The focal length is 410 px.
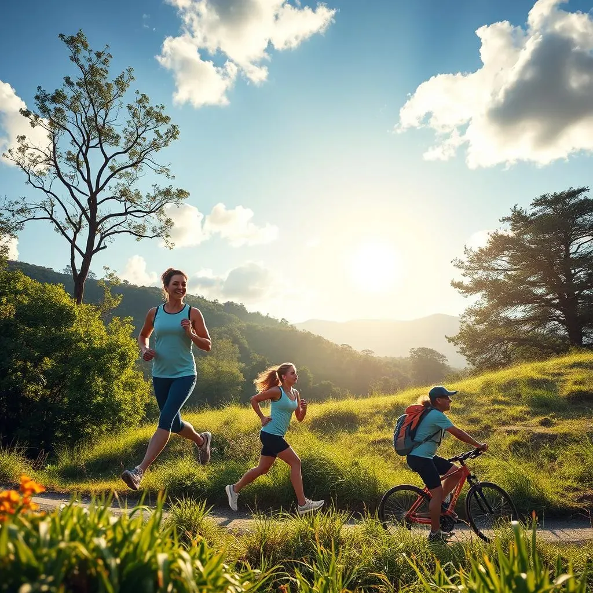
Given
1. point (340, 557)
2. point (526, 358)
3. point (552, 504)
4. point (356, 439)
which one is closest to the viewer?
point (340, 557)

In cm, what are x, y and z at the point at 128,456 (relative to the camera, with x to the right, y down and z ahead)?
(-489, 463, 1199)

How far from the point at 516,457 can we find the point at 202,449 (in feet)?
23.1

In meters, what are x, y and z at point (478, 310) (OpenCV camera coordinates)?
(12.27, 0.96, 27.91)

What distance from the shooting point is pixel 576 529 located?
20.4ft

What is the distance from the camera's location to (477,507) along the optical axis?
5.82 meters

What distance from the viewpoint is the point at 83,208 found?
1936cm

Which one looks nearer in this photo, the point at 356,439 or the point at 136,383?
the point at 356,439

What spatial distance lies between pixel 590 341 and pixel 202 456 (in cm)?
2812

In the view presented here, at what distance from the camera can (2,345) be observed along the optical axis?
15578mm

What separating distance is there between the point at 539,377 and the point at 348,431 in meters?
7.64

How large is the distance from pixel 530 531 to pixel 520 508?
85.2 inches

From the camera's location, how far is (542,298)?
26719mm

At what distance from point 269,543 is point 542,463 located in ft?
23.8

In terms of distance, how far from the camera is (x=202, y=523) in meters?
4.21

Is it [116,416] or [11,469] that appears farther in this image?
[116,416]

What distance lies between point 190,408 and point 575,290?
23.8 m

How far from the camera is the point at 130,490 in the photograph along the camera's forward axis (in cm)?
824

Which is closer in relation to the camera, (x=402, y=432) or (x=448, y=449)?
(x=402, y=432)

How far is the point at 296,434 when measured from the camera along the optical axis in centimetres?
1130

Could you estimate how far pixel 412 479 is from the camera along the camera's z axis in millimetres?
8211

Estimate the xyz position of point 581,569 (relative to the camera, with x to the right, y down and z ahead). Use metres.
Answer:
(2.43, 2.33, 3.52)

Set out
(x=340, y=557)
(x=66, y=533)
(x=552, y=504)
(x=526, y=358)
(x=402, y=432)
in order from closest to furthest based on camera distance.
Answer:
1. (x=66, y=533)
2. (x=340, y=557)
3. (x=402, y=432)
4. (x=552, y=504)
5. (x=526, y=358)
